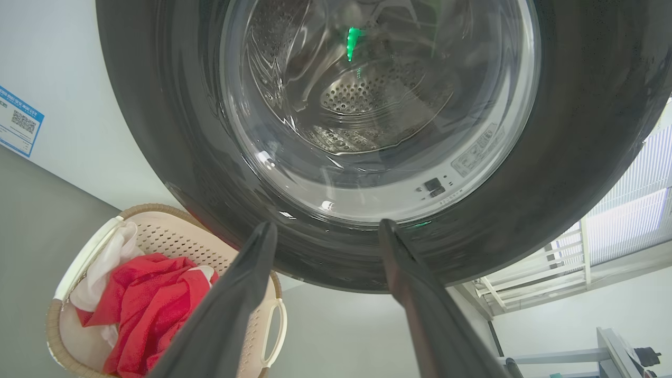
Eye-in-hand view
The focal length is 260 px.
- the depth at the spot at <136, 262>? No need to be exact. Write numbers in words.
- thirty-nine centimetres
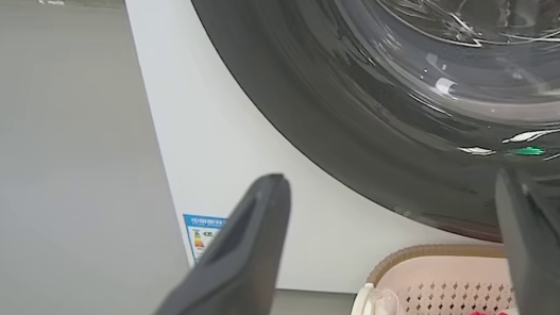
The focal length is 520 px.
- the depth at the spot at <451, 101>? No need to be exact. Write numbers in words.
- forty-six centimetres
